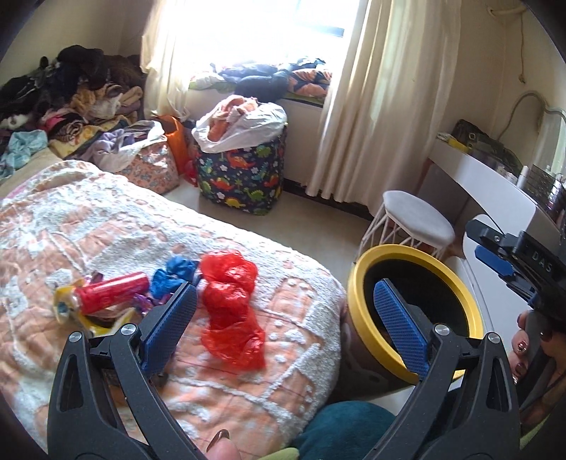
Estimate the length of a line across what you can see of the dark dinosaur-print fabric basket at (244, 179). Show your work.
Real size ≈ 50.4 cm
Edge pixels: (200, 190), (283, 167)
Apparent size = √((283 − 200)² + (190 − 167)²) = 86 px
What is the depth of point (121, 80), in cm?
97.0
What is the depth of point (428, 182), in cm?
112.9
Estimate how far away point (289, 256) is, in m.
0.335
